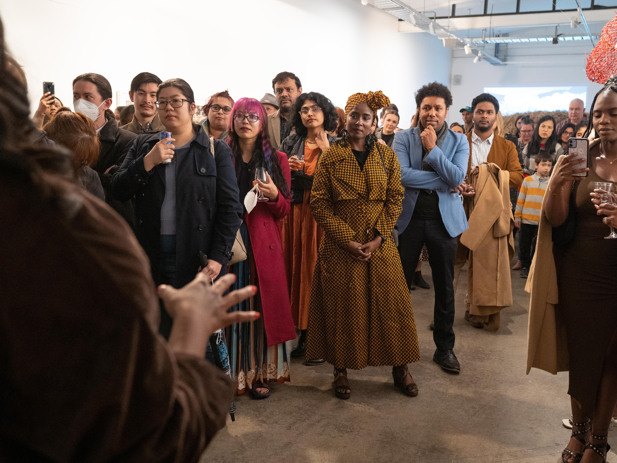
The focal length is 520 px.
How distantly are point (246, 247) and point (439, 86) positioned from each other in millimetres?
1728

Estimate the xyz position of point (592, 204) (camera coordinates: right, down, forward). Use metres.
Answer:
(1.20, -0.11, 2.19)

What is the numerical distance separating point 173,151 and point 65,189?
5.98 ft

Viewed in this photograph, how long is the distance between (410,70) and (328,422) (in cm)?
1229

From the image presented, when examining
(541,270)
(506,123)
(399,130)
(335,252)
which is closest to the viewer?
(541,270)

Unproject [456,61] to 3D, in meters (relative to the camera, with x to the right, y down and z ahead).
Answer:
(4.81, -5.52, 16.98)

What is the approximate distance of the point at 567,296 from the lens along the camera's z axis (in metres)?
2.32

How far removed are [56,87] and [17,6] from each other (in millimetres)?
769

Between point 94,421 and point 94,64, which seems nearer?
point 94,421

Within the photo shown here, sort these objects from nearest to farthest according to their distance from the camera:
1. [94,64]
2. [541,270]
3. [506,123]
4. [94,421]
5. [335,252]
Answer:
[94,421], [541,270], [335,252], [94,64], [506,123]

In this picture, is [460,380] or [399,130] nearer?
[460,380]

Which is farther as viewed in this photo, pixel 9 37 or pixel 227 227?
pixel 227 227

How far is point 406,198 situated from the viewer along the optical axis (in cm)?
338

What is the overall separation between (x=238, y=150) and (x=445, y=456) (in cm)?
192

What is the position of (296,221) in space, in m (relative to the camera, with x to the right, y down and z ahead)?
(-0.08, -0.07, 3.56)

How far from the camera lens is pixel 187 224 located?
2.42 meters

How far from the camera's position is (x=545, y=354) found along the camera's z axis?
8.00 ft

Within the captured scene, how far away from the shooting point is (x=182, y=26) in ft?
21.8

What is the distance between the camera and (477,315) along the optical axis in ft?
13.9

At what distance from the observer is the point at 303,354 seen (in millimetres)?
3699

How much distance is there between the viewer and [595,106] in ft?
7.28

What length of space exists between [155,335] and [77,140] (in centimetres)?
191

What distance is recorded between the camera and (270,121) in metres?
4.48
